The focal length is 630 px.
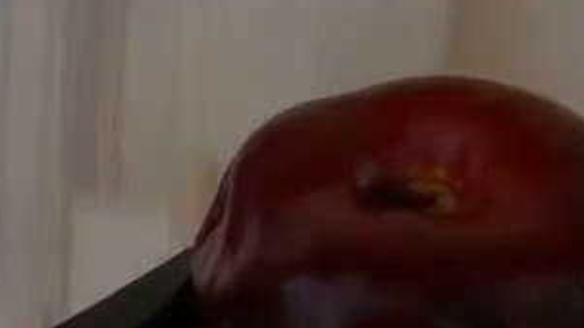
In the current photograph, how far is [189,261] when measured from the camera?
10.2 cm

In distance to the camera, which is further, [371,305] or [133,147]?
[133,147]

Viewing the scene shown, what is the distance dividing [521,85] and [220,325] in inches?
5.81

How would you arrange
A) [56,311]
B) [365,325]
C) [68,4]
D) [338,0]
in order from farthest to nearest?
[56,311] > [68,4] > [338,0] > [365,325]

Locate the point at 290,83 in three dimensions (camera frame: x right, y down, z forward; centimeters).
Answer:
(0.0, -2.8, 22.1)

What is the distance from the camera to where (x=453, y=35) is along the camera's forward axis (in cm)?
20.2

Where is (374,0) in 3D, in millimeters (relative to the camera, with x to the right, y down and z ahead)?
(28, -54, 207)

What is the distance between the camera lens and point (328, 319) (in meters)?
0.080

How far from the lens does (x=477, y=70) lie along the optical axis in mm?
202

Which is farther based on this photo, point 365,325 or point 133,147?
point 133,147

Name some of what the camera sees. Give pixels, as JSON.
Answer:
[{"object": "dark maroon fruit", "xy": [430, 286]}]

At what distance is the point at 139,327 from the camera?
0.257 feet

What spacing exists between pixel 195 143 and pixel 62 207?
62 millimetres

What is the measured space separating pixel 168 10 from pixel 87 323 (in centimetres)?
16.8

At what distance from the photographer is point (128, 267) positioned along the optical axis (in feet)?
0.827

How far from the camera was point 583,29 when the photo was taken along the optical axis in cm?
19.0

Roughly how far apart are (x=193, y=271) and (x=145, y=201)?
0.153 meters

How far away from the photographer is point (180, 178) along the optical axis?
23.9 cm
